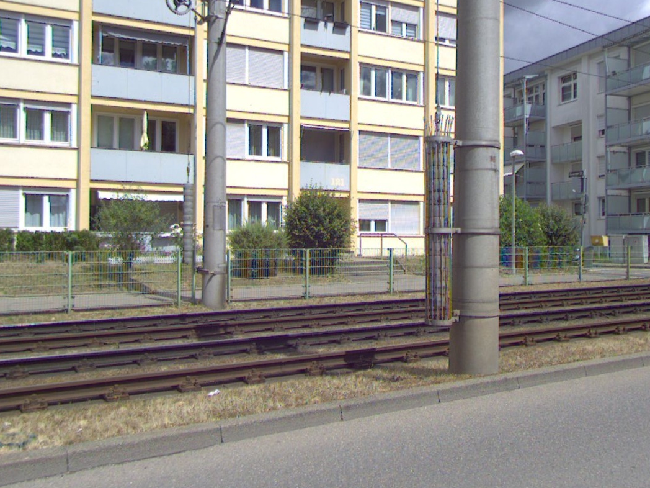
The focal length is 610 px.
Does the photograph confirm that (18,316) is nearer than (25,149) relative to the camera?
Yes

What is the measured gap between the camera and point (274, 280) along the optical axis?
45.2 ft

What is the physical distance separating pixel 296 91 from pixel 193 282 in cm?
989

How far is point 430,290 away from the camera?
6.12 metres

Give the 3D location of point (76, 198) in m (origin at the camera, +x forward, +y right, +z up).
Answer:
(19.16, -7.97, 1.38)

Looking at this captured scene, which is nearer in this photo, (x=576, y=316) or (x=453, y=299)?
(x=453, y=299)

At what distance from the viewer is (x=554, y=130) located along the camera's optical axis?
152ft

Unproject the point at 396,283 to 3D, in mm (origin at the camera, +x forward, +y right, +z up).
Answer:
(16361, 1857, -1001)

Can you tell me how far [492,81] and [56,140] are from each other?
54.5ft

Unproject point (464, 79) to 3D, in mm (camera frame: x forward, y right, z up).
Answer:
(6321, 1433, 1628)

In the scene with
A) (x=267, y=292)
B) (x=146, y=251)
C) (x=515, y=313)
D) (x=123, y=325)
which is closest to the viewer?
(x=123, y=325)

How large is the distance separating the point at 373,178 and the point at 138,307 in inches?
570

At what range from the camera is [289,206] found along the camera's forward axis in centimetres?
1837

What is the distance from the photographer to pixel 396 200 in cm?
2528

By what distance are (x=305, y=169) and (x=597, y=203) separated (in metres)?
27.1

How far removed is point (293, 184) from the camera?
2267 centimetres

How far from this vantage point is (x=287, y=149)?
22760 millimetres

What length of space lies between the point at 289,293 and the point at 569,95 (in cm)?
3684

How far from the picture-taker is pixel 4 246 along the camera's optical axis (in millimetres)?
16051

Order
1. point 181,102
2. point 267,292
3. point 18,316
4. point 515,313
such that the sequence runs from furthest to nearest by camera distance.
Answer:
point 181,102 > point 267,292 > point 515,313 > point 18,316

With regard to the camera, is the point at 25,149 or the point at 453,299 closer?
the point at 453,299

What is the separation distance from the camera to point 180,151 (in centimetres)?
2068

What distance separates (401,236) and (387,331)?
15.9 m
